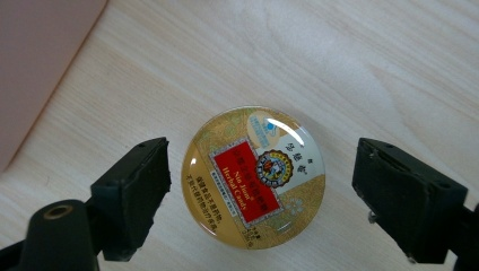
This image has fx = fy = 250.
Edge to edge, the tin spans 6.8 centimetres.
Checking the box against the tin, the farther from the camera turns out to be the box.
